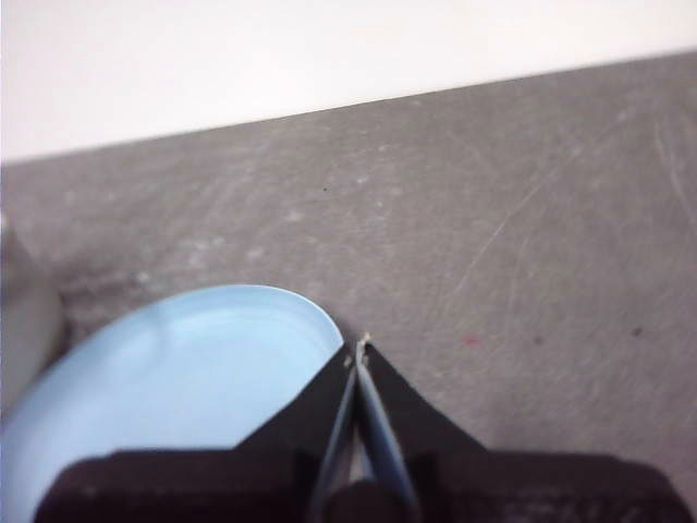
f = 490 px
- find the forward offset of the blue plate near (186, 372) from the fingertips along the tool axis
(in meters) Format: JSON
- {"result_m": 0.156}
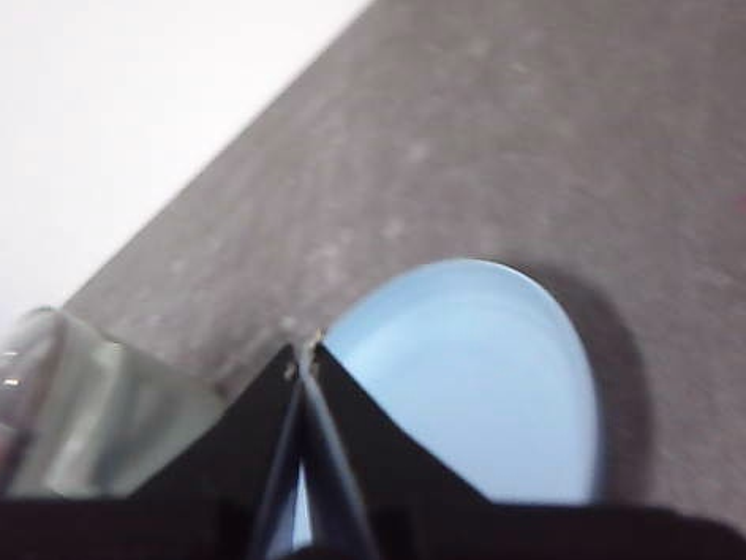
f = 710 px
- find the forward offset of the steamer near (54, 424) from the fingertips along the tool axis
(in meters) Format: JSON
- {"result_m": 0.153}
